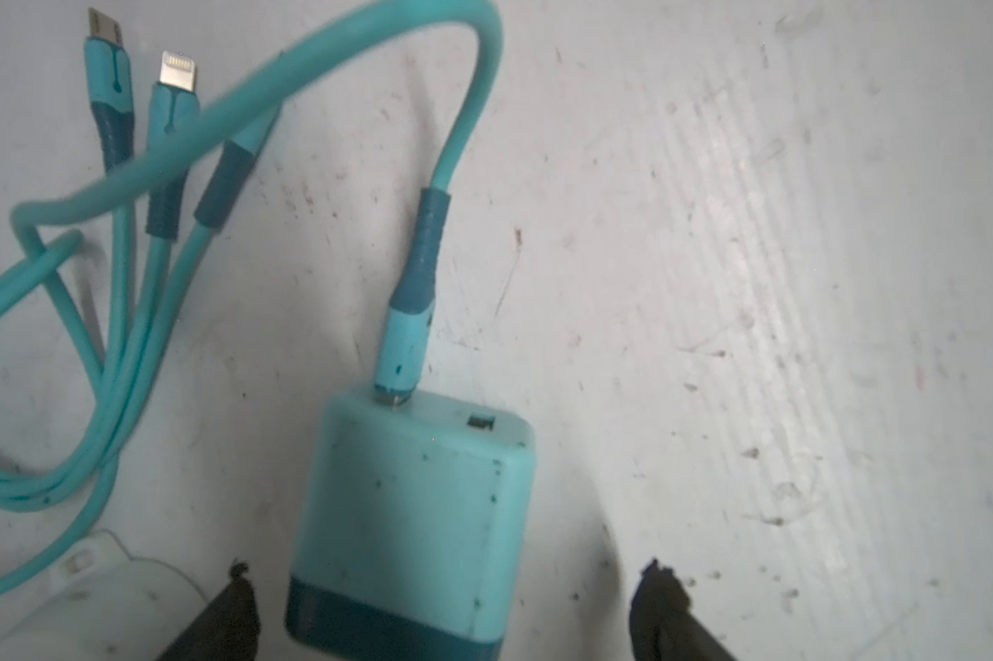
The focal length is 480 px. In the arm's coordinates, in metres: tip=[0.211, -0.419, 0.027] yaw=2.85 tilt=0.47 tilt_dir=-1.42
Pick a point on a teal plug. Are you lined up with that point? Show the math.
Teal plug: pixel (408, 545)
Spot straight below the gripper: (435, 602)
Gap right in the image ~ -0.003 m
Gap up in the image ~ 0.015 m
Image right, in the arm's axes = (cos(yaw), sin(yaw)) = (cos(2.85), sin(2.85)) = (-0.958, 0.287)
Image up, in the arm's axes = (-sin(yaw), cos(yaw)) = (-0.287, -0.958)
Move = gap right * image right + gap up * image up = -0.003 * (-0.958, 0.287) + 0.015 * (-0.287, -0.958) = (-0.001, -0.015) m
New position = tip + move = (0.211, -0.419) + (-0.001, -0.015) = (0.210, -0.434) m
Distance to move = sqrt((-0.001)**2 + (-0.015)**2) = 0.015 m
Lined up (within 0.02 m)? 0.015 < 0.02, so yes
